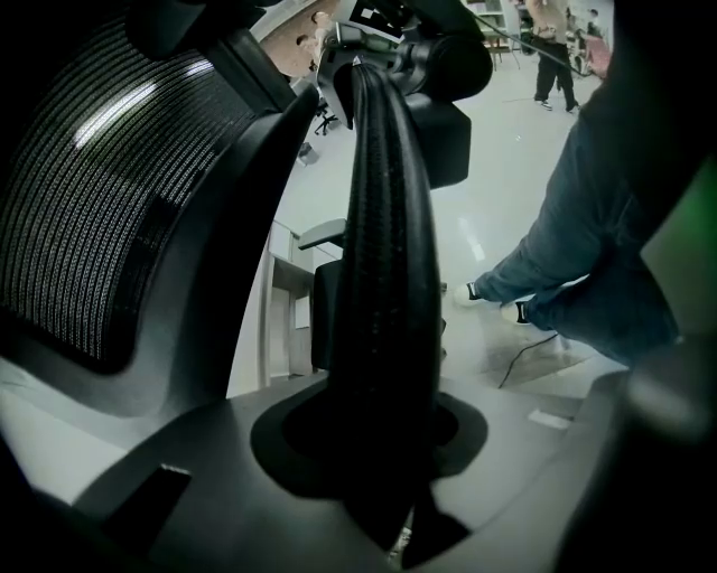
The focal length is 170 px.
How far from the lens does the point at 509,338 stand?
2.360ft

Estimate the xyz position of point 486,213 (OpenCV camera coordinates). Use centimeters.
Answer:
(86.3, -49.6, 96.1)

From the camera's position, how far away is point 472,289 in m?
0.866

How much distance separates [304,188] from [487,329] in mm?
2595

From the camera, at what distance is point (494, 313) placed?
79.8cm

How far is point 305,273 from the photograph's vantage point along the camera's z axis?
943 millimetres

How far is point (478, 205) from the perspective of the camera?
1003mm

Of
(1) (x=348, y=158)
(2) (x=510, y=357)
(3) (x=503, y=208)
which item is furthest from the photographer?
(1) (x=348, y=158)

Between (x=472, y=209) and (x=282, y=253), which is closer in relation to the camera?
(x=282, y=253)

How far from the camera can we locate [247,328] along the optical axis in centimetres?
57.5

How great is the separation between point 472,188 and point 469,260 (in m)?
0.623

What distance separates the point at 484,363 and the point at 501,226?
85.3 cm

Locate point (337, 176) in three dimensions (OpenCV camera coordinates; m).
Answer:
(-0.292, -1.325, 1.840)

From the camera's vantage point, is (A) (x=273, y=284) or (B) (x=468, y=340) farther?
(A) (x=273, y=284)

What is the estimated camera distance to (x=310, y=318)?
953 millimetres

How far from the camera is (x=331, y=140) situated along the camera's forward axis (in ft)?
7.610

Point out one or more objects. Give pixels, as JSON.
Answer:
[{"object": "mesh", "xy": [113, 202]}]

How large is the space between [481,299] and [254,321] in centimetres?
112.8
